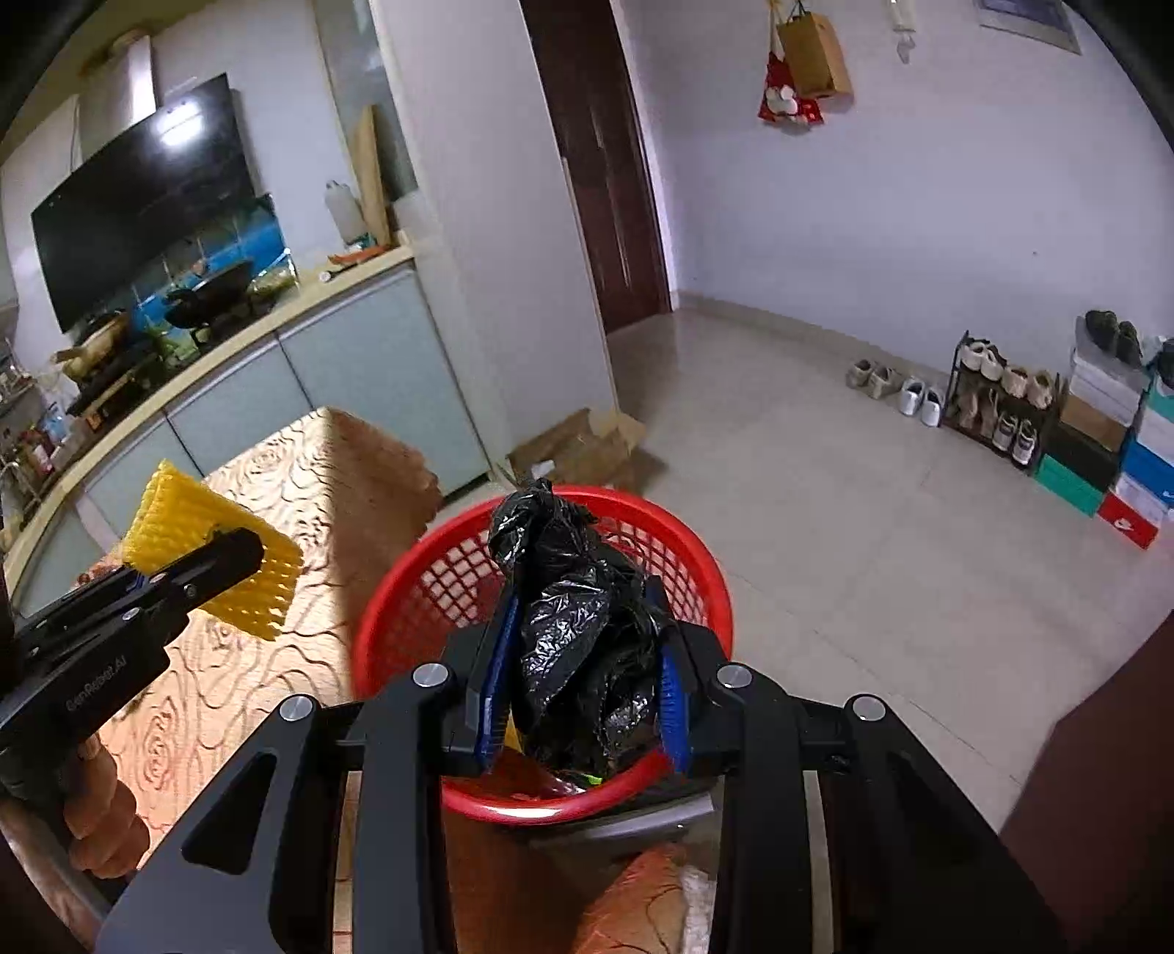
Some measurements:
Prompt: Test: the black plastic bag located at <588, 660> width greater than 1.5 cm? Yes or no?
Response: Yes

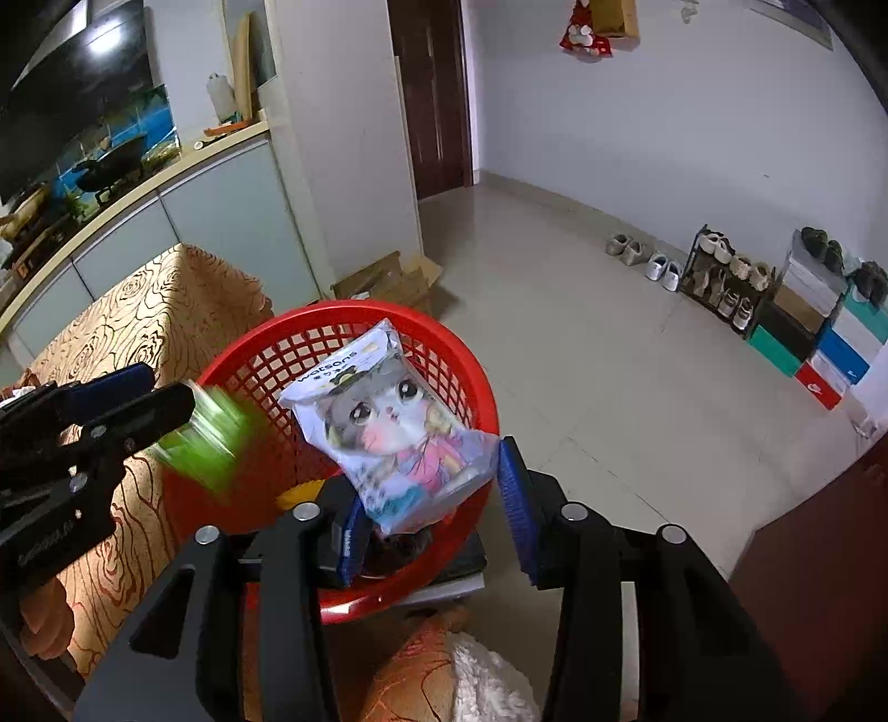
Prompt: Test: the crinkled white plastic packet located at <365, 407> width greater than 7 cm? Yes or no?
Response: No

